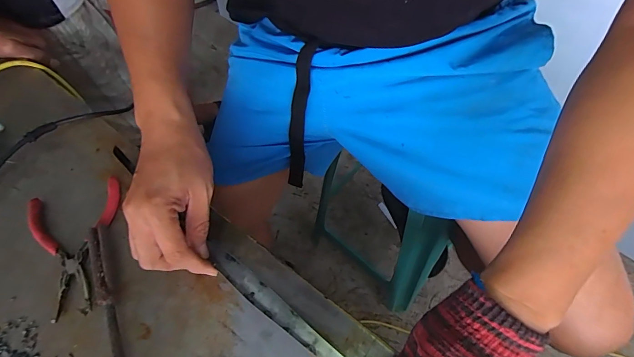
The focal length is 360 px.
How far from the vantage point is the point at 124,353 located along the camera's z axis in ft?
1.114

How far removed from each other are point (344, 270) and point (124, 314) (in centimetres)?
82.5

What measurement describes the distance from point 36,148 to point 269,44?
1.054ft

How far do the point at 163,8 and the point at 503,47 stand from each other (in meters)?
0.345

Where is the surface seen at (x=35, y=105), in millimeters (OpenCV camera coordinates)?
(-404, -104, 513)

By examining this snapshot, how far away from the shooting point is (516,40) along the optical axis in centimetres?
37.5

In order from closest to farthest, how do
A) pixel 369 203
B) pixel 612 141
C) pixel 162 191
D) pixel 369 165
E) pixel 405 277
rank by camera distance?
pixel 612 141
pixel 162 191
pixel 369 165
pixel 405 277
pixel 369 203

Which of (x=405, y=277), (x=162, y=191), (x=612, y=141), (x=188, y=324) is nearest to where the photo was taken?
(x=612, y=141)

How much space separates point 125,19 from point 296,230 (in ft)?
3.004

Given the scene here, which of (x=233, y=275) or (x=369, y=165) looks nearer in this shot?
(x=233, y=275)

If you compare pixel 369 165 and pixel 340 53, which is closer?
pixel 340 53

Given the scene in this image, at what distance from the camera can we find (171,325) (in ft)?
1.174

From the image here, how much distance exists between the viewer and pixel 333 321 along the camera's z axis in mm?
356

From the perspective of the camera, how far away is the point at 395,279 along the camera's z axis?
863mm

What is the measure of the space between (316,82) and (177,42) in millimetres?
163

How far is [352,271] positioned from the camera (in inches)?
44.06

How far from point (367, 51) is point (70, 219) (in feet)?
1.285

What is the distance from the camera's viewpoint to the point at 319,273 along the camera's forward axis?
3.698 feet

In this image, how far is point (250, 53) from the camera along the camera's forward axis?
476 mm

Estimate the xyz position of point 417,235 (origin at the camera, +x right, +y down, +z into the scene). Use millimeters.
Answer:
(188, 106, 670)

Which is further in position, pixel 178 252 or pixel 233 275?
pixel 233 275

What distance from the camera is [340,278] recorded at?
111.5 cm

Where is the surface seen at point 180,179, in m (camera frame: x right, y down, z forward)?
(-0.119, 0.001, 0.312)
